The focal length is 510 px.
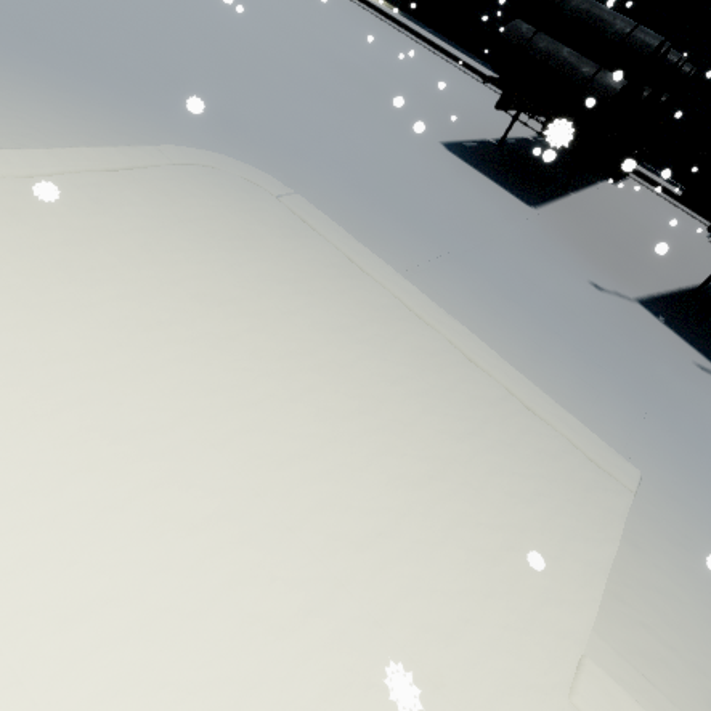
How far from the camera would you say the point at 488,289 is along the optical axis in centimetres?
647

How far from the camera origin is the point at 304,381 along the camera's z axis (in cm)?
359

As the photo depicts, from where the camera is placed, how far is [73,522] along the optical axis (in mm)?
2335

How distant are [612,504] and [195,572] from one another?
125 inches

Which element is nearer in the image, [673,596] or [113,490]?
[113,490]

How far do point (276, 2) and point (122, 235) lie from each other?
13.3m

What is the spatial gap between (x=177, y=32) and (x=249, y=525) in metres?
9.14

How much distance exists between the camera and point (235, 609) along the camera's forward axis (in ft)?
7.76

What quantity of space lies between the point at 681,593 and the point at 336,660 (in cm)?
309

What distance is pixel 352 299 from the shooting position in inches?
179

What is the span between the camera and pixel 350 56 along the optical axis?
12.8 metres

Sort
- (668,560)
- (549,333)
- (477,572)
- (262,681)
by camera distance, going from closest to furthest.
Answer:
1. (262,681)
2. (477,572)
3. (668,560)
4. (549,333)

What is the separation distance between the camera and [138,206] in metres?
4.23

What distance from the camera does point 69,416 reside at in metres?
2.69

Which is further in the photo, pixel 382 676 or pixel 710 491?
pixel 710 491

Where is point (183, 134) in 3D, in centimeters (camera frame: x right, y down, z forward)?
(-208, -268, 613)

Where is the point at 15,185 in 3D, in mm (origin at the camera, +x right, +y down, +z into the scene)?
(-2558, -1279, 3795)

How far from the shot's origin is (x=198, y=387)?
3171mm

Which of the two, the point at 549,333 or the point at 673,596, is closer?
the point at 673,596

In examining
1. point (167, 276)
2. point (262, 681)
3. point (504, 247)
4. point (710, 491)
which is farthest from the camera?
point (504, 247)

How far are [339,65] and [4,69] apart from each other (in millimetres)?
7969

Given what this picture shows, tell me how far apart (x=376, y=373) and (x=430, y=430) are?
0.61 meters

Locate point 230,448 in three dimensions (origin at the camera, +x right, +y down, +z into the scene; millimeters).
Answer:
(-724, 534, 2953)
